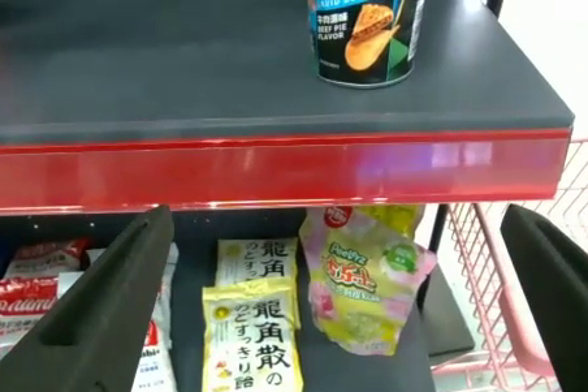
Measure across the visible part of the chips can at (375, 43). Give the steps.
Actual size ~ 6.2 cm
Endpoints: (312, 43), (416, 43)
Size in pixels = 416 - 312 = 104 px
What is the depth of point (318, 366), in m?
0.617
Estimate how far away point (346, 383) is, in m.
0.603
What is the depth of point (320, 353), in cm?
63.1
